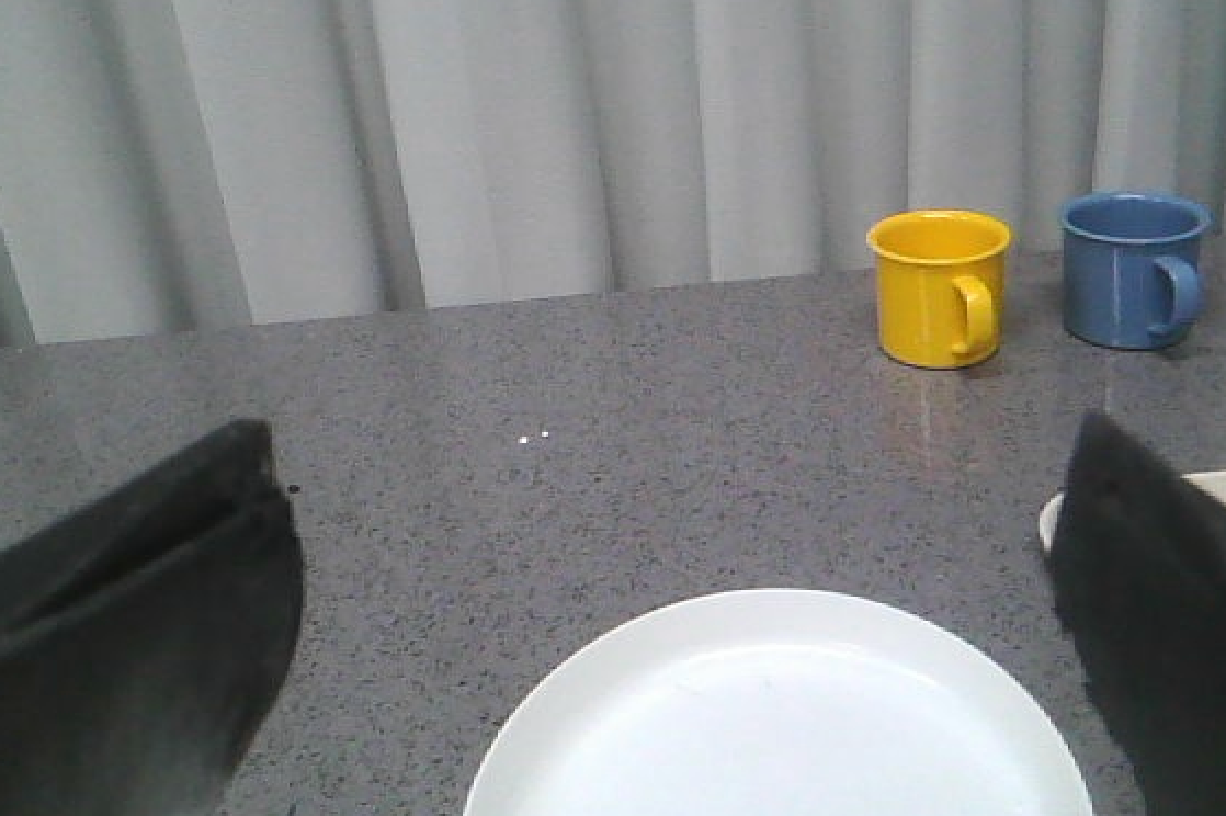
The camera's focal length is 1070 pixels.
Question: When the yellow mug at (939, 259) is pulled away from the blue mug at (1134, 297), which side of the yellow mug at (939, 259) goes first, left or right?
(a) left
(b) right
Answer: a

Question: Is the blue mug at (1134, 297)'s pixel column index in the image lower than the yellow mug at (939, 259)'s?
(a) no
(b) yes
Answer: a

